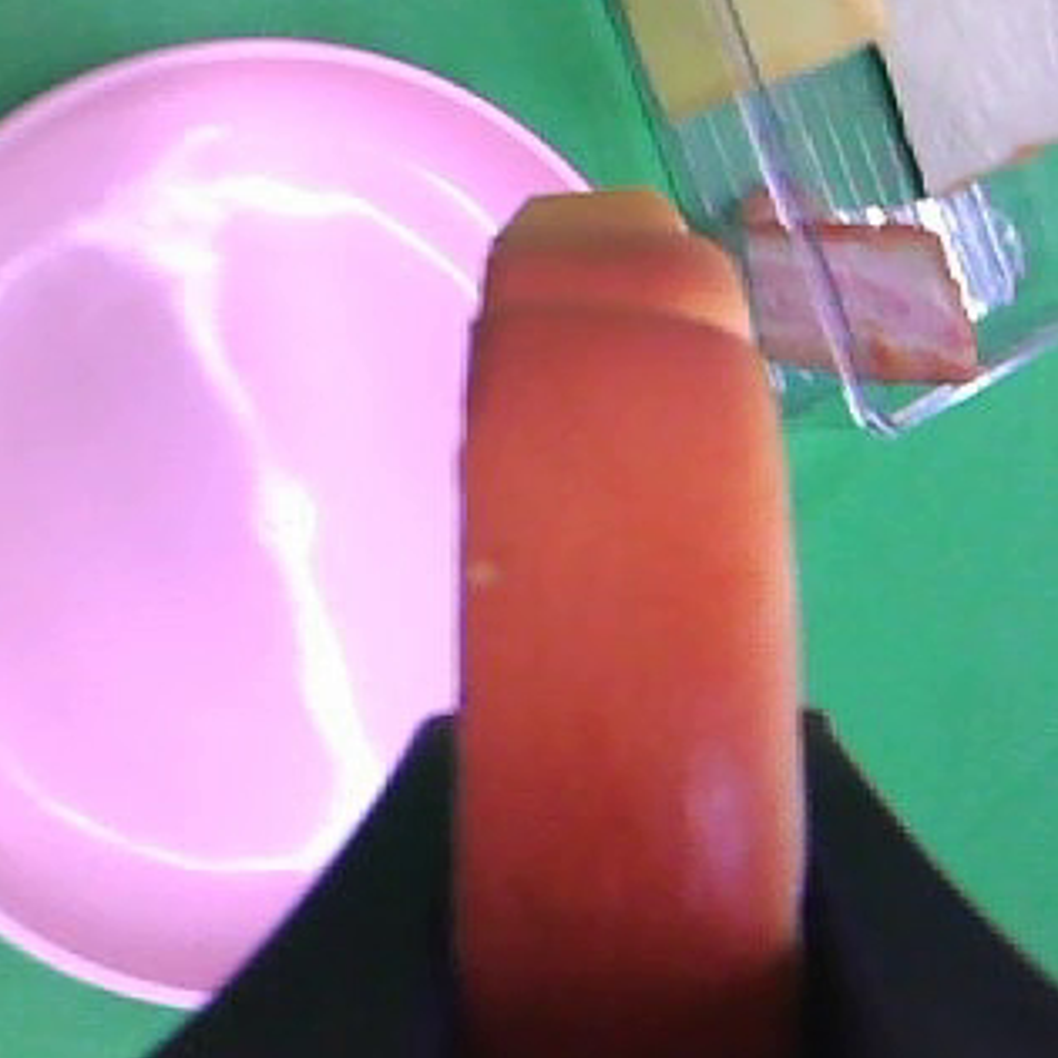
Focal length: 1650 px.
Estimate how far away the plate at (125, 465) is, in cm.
33.1
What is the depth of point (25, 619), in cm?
33.6
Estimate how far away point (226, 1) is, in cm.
39.3
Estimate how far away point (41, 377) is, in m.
0.347
